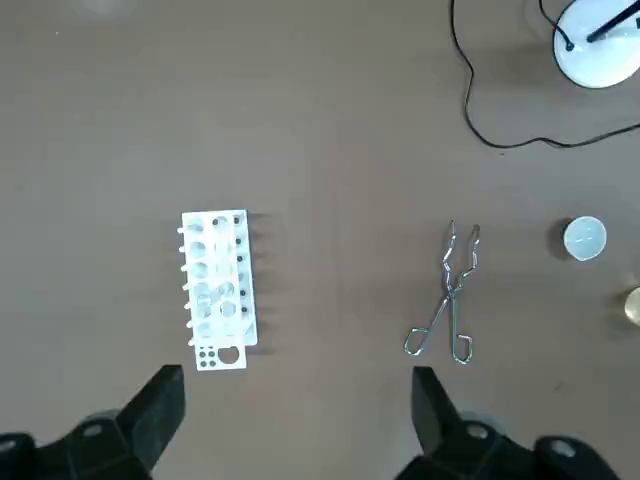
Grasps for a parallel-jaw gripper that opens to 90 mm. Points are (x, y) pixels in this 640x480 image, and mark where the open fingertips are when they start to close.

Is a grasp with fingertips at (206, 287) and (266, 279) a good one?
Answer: No

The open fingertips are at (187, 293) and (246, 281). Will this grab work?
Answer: Yes

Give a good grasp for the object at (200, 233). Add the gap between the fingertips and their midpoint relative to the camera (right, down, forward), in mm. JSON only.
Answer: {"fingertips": [[186, 291], [247, 285]], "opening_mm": 90, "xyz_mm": [-151, 62, 559]}

